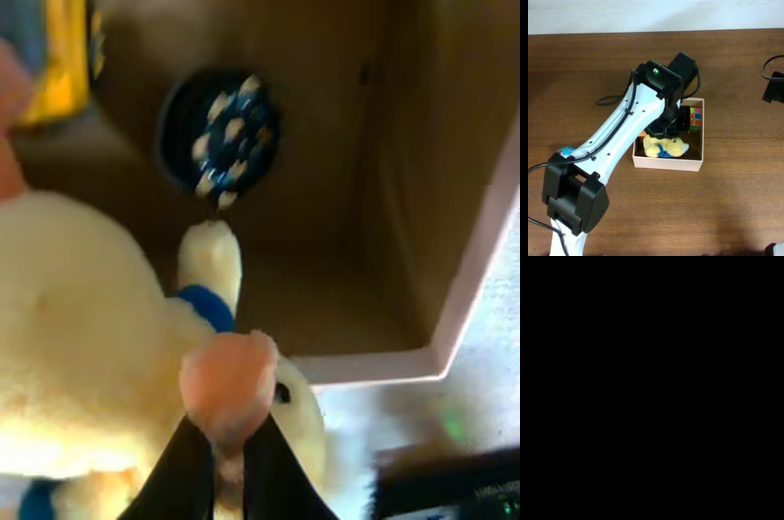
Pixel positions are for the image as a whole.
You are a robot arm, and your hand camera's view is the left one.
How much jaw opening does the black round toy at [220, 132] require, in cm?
~4.8 cm
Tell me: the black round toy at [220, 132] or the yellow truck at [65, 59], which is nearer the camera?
The yellow truck
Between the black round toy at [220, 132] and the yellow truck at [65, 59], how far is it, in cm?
~5.9 cm
